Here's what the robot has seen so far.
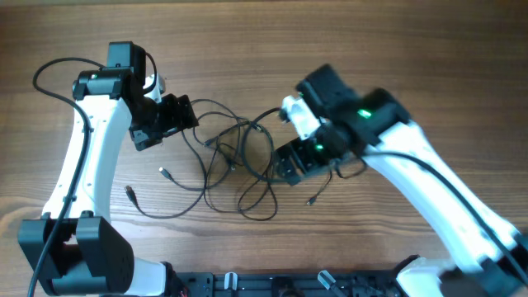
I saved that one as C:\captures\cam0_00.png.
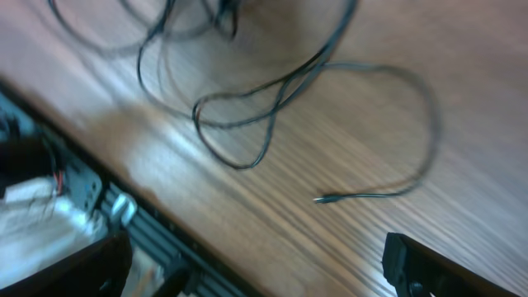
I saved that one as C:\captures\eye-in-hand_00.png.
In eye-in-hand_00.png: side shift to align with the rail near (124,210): left: 17.8 centimetres
